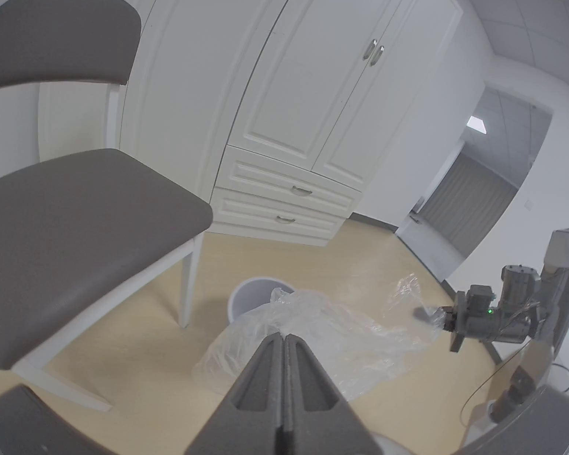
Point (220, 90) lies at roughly 55.5cm from the camera.
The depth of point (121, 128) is 49.9cm.
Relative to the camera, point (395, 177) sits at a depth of 178.7cm.
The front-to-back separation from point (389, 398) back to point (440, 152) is 120.5cm.
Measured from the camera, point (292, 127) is 72.1cm away.
